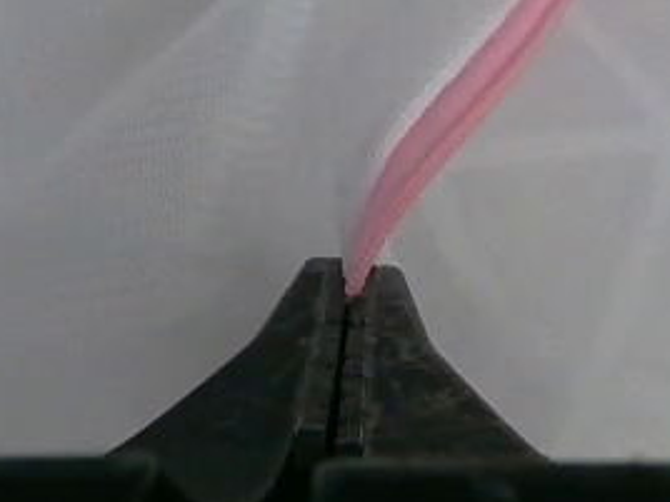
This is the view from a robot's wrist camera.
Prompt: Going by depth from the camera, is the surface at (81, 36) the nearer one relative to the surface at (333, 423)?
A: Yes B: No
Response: B

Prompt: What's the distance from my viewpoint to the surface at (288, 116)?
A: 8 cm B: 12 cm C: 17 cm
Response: C

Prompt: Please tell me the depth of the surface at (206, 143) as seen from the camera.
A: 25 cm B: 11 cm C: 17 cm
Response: C

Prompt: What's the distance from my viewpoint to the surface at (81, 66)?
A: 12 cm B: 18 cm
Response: B

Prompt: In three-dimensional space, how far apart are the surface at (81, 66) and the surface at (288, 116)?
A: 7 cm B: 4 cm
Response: B

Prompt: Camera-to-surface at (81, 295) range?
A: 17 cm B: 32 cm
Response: A

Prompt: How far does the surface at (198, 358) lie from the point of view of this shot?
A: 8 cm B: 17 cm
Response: B

